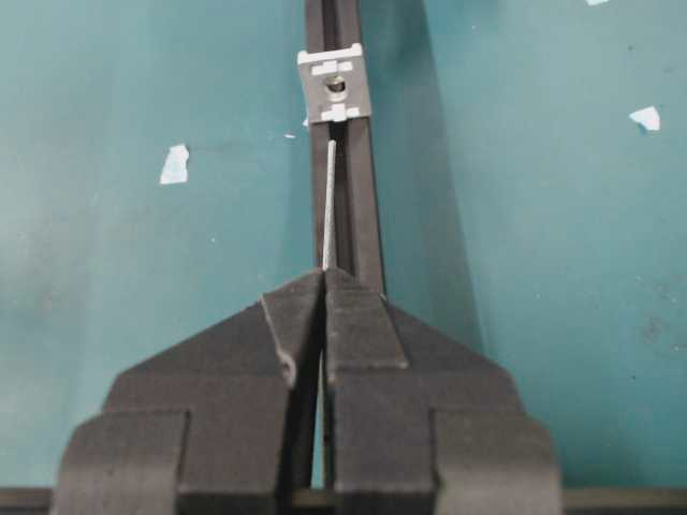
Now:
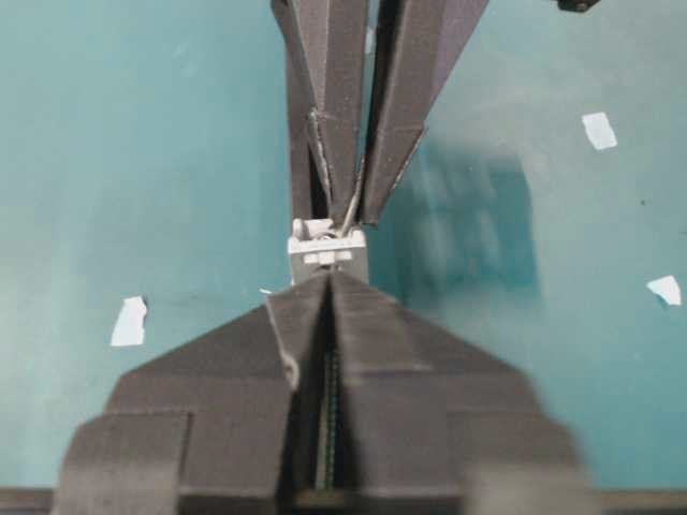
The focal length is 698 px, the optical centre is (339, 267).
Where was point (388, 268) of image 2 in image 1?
[396, 113]
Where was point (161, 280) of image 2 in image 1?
[200, 132]
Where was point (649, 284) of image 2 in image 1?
[632, 115]
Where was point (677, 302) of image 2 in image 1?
[656, 128]
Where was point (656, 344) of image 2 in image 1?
[634, 163]
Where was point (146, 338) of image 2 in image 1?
[189, 177]
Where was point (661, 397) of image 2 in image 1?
[636, 204]
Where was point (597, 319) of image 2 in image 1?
[582, 145]
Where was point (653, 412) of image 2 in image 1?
[628, 216]
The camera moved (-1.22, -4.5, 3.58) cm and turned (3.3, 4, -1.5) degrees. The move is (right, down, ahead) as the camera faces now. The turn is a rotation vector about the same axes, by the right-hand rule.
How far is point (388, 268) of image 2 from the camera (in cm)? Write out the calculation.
Same point in image 1: (396, 113)
Lens distortion: small
Corrected for the turn = (396, 113) rotated by (-3.3, -4, 1.5) degrees = (350, 156)
Disparity in y = 156 - 268 = -112 px
Pixels from centre = 156 - 267 = -111 px
Depth = (focal length · move down - pixels from centre · move ahead) / disparity = (698 · (-4.5) - (-111) · 3.58) / (-112) = (-3141 - (-397.38)) / (-112) = -2743.62 / (-112) = 24.5 cm
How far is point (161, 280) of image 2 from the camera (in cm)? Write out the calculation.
Same point in image 1: (200, 132)
Lens distortion: small
Corrected for the turn = (200, 132) rotated by (-3.3, -4, 1.5) degrees = (153, 167)
Disparity in y = 167 - 280 = -113 px
Pixels from centre = 167 - 267 = -100 px
Depth = (focal length · move down - pixels from centre · move ahead) / disparity = (698 · (-4.5) - (-100) · 3.58) / (-113) = (-3141 - (-358)) / (-113) = -2783 / (-113) = 24.6 cm
